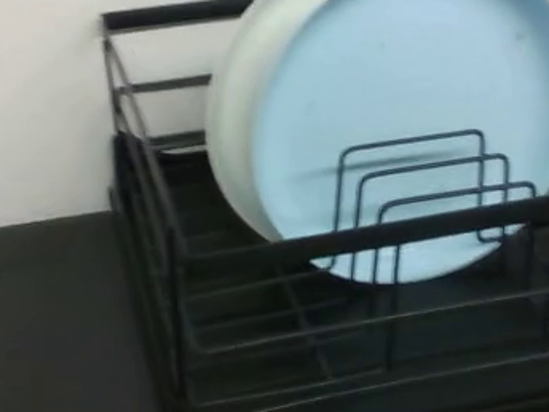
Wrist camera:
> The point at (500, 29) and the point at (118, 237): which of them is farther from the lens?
the point at (118, 237)
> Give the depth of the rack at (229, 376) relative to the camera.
about 20.8 inches
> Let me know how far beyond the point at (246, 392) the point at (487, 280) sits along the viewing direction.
about 3.4 inches
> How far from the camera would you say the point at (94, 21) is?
about 26.0 inches
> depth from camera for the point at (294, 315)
about 22.6 inches
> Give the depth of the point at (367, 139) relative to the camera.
about 23.1 inches
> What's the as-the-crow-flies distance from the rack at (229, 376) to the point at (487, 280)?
about 7.1 inches
